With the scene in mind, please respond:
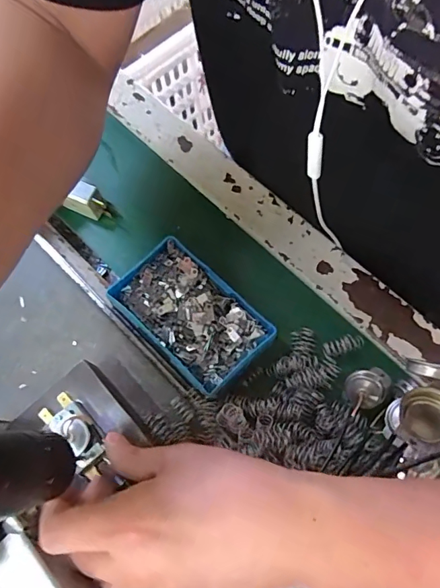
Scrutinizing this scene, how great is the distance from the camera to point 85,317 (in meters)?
0.33

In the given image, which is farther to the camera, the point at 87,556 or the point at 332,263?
the point at 332,263

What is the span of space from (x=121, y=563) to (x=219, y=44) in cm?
31.9

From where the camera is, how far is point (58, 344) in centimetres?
32.2

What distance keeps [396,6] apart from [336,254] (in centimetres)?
17.7

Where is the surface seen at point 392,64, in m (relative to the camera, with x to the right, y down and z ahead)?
(0.086, -0.112, 0.240)

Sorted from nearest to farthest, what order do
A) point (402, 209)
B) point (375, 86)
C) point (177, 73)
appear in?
point (375, 86) → point (402, 209) → point (177, 73)

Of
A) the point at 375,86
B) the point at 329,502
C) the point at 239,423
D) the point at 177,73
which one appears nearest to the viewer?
the point at 329,502

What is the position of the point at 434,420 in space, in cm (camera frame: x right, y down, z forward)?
(9.7, 5.8, 20.0)

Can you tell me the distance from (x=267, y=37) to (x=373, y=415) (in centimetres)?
24.8

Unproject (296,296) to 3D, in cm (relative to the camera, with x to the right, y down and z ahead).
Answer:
(5.9, 0.4, 35.4)

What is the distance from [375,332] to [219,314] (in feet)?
0.38

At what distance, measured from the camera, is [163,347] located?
0.34 meters

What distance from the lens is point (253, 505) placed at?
19.6 cm

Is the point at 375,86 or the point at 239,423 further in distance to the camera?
the point at 239,423

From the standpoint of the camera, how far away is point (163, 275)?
0.35m

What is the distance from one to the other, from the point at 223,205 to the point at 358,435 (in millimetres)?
211

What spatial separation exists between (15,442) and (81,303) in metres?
0.15

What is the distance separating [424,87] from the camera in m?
0.23

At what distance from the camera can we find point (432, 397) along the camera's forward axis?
202 millimetres

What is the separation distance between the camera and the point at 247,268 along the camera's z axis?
0.37 metres

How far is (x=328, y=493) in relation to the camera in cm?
19.3

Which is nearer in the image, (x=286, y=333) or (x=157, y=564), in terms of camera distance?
(x=157, y=564)
